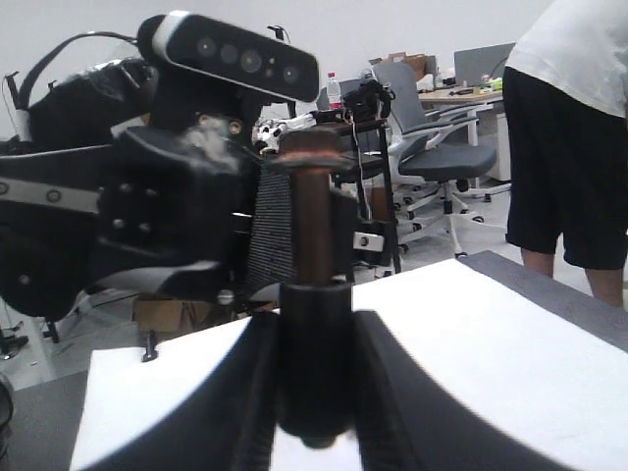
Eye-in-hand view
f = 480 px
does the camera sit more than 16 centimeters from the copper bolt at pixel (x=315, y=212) no
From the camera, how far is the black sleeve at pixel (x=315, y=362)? The distance between the lens and the black sleeve at pixel (x=315, y=362) is 10.3 centimeters.
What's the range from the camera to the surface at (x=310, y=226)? From where the picture was taken, the surface at (x=310, y=226) is about 10.6 centimeters away.
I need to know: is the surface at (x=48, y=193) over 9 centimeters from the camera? yes
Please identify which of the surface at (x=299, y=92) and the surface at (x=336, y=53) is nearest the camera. Looking at the surface at (x=299, y=92) and the surface at (x=336, y=53), the camera sits closer to the surface at (x=299, y=92).
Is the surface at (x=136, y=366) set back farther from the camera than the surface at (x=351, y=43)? no
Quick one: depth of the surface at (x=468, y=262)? In this image, the depth of the surface at (x=468, y=262) is roughly 82.2 centimeters.
